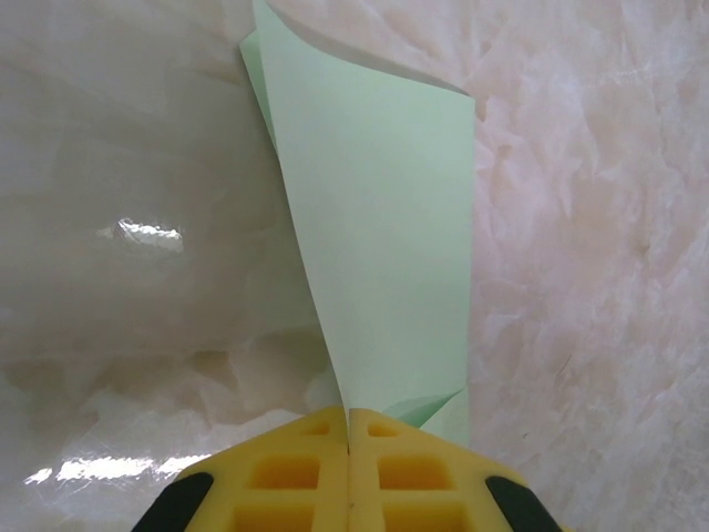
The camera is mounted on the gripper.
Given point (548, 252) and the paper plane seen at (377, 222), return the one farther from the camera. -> Point (548, 252)
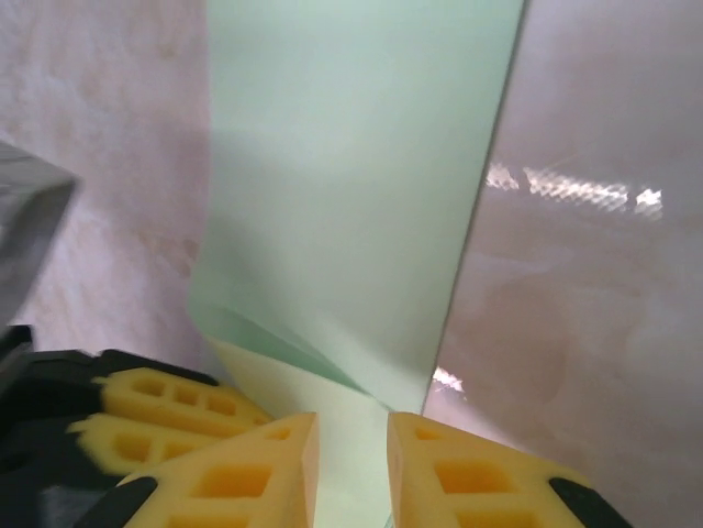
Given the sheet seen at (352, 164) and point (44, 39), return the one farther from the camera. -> Point (44, 39)
